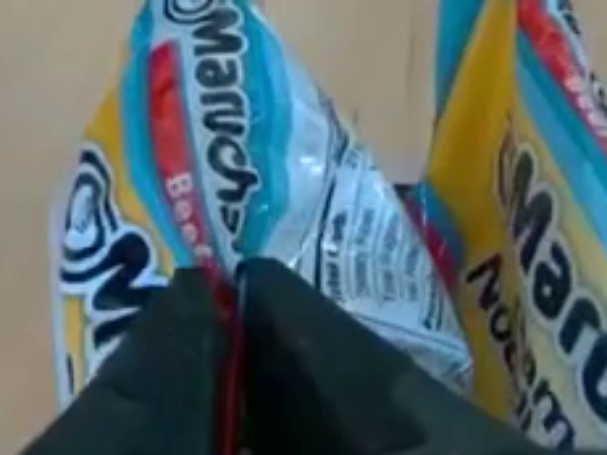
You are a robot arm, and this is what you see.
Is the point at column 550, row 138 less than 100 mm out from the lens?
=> No.
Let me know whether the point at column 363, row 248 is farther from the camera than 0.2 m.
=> No.
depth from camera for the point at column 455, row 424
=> Approx. 7.1 cm.
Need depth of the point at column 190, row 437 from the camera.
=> Approx. 6.5 cm.
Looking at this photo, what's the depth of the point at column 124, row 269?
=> Approx. 12.0 cm.
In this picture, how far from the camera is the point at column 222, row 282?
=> Approx. 10.2 cm.
